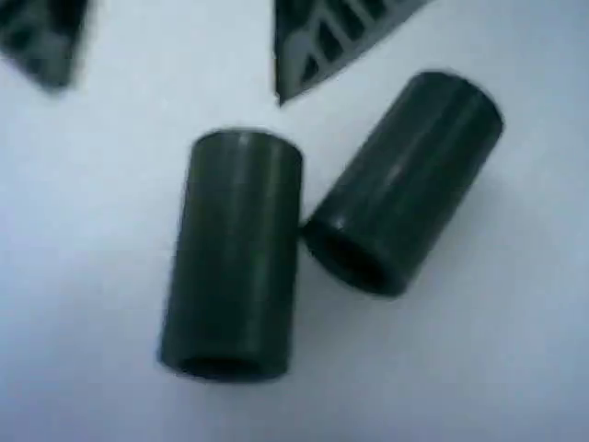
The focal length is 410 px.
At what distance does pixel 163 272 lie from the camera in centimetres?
18.5

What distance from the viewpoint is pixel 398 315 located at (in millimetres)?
191

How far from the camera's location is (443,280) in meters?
0.184

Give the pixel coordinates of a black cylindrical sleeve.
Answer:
(236, 253)

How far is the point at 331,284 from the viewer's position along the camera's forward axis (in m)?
0.189

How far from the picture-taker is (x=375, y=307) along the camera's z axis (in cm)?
19.0

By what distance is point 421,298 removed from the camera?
188 millimetres

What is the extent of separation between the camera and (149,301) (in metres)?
0.191
